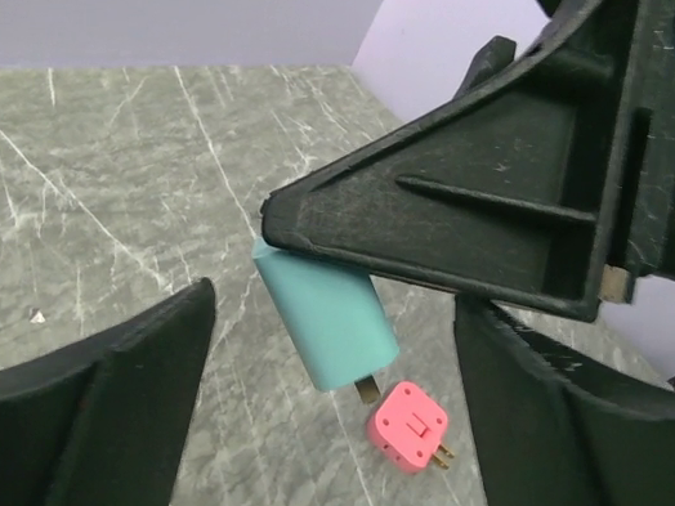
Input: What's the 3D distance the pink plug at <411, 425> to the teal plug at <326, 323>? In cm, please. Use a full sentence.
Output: Measured in 3D, the distance from the pink plug at <411, 425> to the teal plug at <326, 323> is 31.6 cm.
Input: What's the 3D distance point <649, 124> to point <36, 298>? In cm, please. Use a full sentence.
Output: Measured in 3D, the distance from point <649, 124> to point <36, 298> is 38.9 cm.
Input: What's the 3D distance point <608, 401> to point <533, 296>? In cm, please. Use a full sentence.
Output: Measured in 3D, the distance from point <608, 401> to point <533, 296> is 5.5 cm.
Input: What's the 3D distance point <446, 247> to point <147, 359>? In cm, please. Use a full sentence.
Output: Measured in 3D, the distance from point <446, 247> to point <147, 359> is 7.3 cm.
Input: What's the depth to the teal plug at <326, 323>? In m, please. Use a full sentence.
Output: The camera is separated from the teal plug at <326, 323> by 0.131 m.
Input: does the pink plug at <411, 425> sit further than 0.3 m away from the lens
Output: Yes
